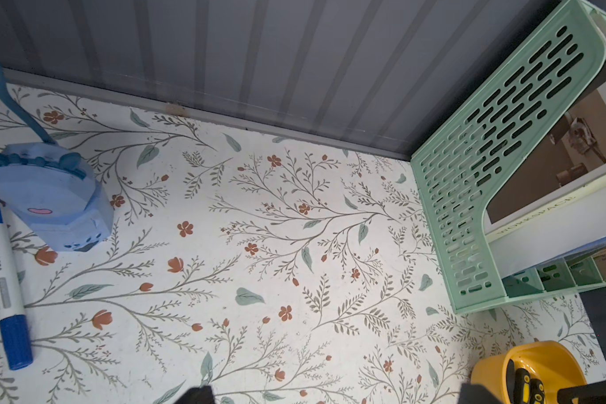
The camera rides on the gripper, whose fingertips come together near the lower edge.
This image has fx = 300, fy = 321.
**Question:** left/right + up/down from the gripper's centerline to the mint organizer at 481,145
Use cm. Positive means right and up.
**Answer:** (19.8, 0.7)

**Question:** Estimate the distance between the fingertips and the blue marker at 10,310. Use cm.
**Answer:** 28.8

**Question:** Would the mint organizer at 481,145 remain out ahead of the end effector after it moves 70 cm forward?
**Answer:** no

